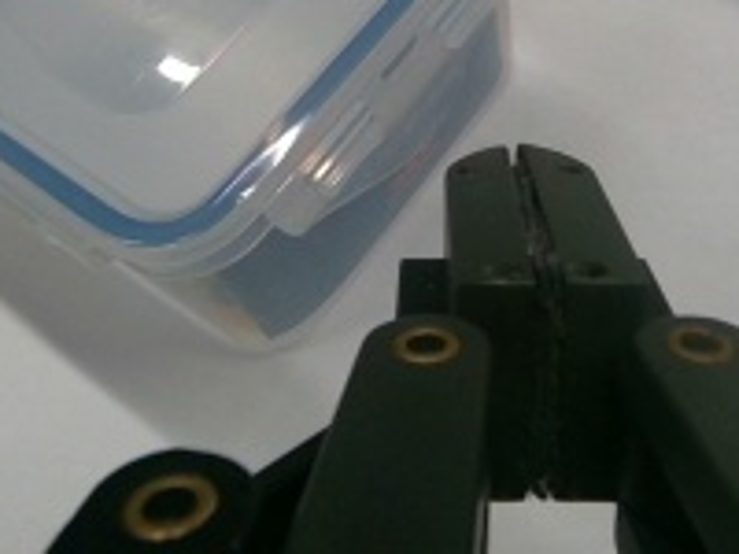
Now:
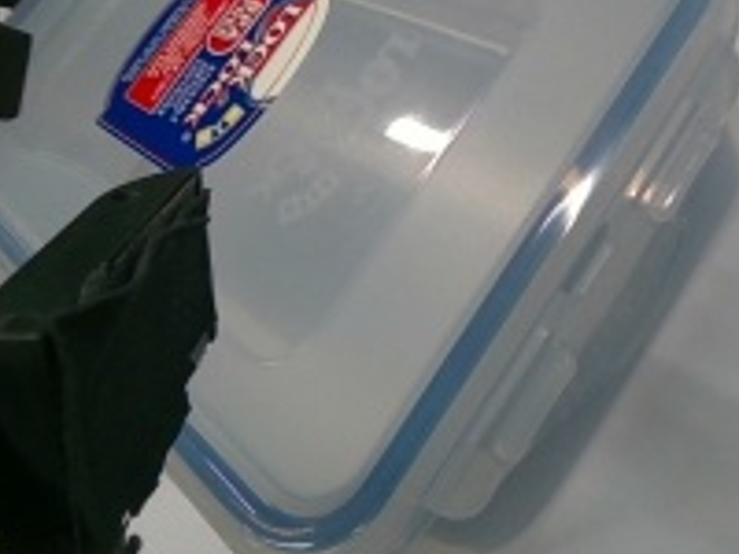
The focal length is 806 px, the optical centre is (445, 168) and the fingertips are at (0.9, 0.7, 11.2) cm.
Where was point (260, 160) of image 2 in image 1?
out of view
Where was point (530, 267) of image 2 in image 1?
[358, 56]
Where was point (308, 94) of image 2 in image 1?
out of view
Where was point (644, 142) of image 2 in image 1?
out of view
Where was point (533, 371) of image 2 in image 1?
[351, 133]
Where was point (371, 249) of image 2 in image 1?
[228, 36]
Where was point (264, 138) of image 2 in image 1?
out of view
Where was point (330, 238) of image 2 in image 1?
[192, 28]
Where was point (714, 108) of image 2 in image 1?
out of view
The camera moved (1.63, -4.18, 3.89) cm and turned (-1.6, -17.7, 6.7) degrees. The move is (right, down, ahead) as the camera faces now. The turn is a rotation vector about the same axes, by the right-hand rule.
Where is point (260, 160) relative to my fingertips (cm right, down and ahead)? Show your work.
Match in image 1: out of view, so can't triangulate
Depth: about 15.2 cm
Right of the camera = (x - centre x) * depth / focal length = (260 - 445) * 15.2 / 806 = -3.5 cm
Down from the camera = (y - centre y) * depth / focal length = (160 - 168) * 15.2 / 806 = -0.2 cm
From the fingertips = (right, down, depth) - fingertips = (-3.5, -0.2, 15.2) - (0.9, 0.7, 11.2) = (-4.4, -0.9, 4.0) cm
Between the fingers? no
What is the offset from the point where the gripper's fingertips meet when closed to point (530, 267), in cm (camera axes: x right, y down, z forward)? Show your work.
Match in image 1: (358, 56)
Lens distortion: small
Without the rotation = (358, 56) rotated by (1.6, 17.7, -6.7) degrees = (595, 28)
Shift in y = 28 - 267 = -239 px
Pixels from centre = 28 - 168 = -140 px
Depth = (focal length * move down - pixels from centre * move ahead) / shift = (806 * (-4.18) - (-140) * 3.89) / (-239) = (-3369.08 - (-544.6)) / (-239) = -2824.48 / (-239) = 11.8 cm
Right of the camera = (x - centre x) * depth / focal length = (530 - 445) * 11.8 / 806 = 1.2 cm
Down from the camera = (y - centre y) * depth / focal length = (267 - 168) * 11.8 / 806 = 1.4 cm
From the fingertips = (right, down, depth) - fingertips = (1.2, 1.4, 11.8) - (0.9, 0.7, 11.2) = (0.3, 0.7, 0.6) cm
Between the fingers? yes
